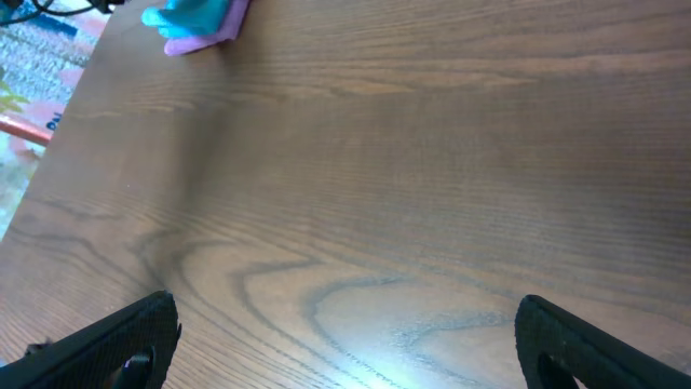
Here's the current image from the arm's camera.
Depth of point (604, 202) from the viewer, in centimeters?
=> 23.5cm
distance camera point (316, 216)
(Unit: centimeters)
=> 34.9cm
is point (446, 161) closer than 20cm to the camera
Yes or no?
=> no
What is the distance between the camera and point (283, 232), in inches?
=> 14.3in
